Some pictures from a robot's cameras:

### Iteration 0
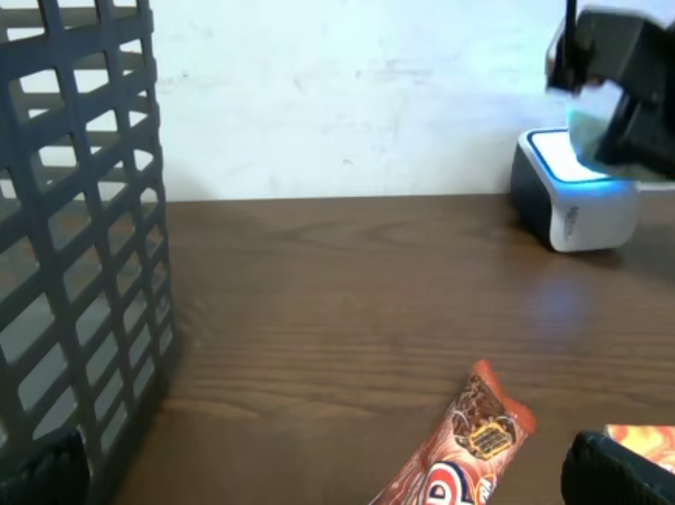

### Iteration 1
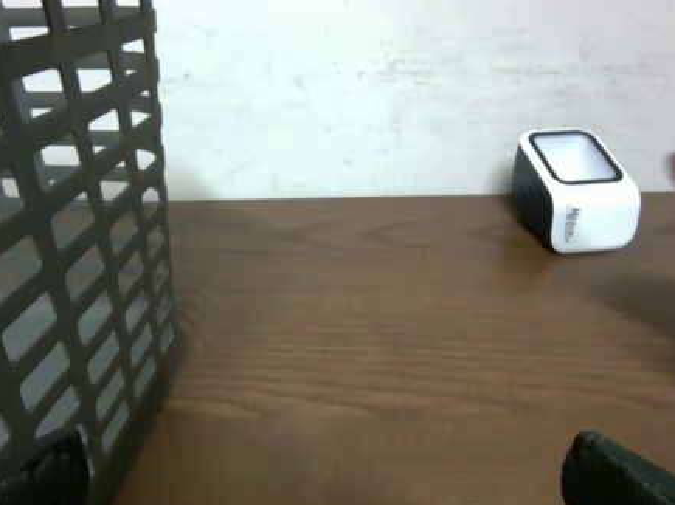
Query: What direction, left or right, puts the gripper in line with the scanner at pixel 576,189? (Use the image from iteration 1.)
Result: right
